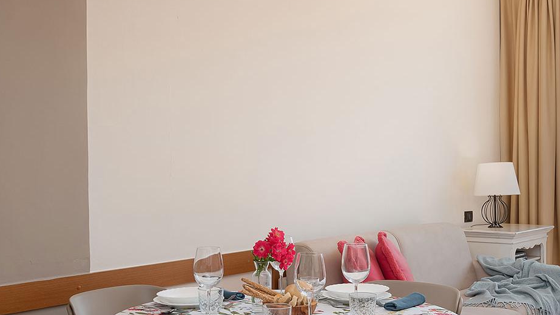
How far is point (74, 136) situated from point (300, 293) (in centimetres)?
131

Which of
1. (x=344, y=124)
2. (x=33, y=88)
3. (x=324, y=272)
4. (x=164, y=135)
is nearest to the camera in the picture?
(x=324, y=272)

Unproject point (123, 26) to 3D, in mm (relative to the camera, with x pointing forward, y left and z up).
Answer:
(3267, 700, 582)

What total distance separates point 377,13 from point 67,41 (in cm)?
240

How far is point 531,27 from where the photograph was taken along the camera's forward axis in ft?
19.9

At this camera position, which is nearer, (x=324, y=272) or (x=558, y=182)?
(x=324, y=272)

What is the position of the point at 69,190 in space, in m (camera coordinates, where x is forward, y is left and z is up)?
(3.01, 0.88, -0.14)

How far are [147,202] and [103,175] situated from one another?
11.0 inches

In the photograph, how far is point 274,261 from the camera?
96.0 inches

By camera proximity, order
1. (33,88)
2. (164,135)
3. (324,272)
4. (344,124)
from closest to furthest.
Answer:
(324,272)
(33,88)
(164,135)
(344,124)

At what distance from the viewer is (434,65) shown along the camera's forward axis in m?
5.42

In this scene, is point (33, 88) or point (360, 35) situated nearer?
point (33, 88)

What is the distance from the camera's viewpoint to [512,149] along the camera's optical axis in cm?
614

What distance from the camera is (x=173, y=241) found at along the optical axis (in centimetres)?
346

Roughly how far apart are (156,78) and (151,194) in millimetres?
541

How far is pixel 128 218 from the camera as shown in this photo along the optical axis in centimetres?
326

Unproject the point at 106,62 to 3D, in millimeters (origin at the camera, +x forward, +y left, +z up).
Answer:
(3182, 759, 411)

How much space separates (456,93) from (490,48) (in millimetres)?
739

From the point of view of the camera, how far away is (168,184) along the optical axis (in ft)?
11.3

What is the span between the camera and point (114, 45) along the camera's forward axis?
10.6 ft

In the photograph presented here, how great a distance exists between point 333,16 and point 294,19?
377mm

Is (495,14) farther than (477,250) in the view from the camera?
Yes

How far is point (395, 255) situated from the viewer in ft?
13.3
